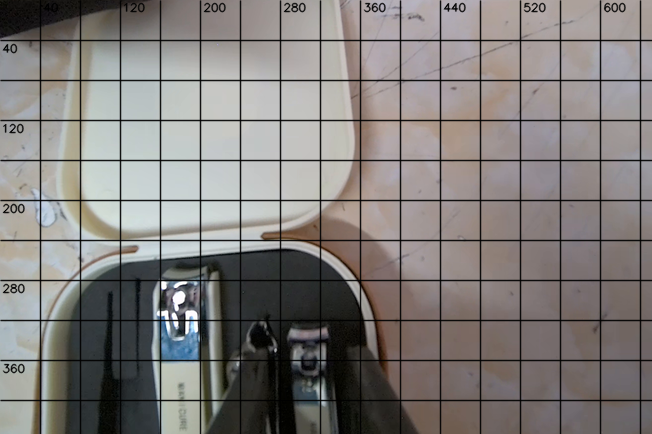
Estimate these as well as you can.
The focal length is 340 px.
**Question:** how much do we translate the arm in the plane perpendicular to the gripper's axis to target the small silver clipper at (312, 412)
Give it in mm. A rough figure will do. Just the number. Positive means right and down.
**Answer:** [+3, +12]

